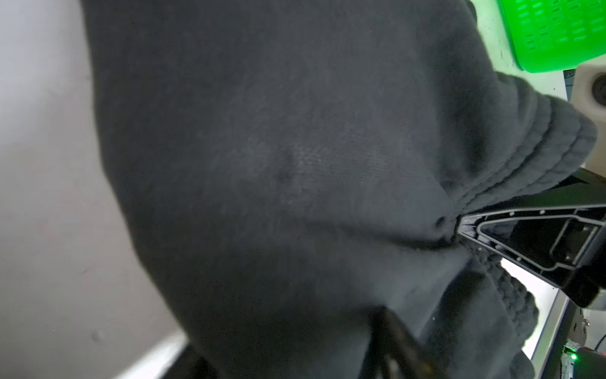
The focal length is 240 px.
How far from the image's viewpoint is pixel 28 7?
75 millimetres

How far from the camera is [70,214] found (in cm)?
8.5

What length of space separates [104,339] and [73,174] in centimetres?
5.8

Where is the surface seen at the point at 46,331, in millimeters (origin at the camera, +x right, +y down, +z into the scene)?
(-87, 45, 84)

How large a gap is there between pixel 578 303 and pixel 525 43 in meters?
0.26

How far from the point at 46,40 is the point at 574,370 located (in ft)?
1.87

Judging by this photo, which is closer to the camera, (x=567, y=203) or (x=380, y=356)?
(x=380, y=356)

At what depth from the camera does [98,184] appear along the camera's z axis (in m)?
0.09

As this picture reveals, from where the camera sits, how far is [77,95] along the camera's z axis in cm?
8.2

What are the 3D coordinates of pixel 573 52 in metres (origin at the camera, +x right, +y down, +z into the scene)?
(0.273, -0.130, 0.244)

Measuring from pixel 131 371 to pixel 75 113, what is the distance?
0.304 ft

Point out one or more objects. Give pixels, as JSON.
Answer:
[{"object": "dark cloth", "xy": [293, 157]}]

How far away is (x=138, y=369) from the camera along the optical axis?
0.10 metres

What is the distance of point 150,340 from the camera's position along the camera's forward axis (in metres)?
0.10

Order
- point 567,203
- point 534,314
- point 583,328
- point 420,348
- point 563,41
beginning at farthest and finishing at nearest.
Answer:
point 583,328, point 563,41, point 534,314, point 567,203, point 420,348

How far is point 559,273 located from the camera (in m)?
0.16

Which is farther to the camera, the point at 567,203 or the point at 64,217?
the point at 567,203

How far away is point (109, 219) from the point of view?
0.298 ft
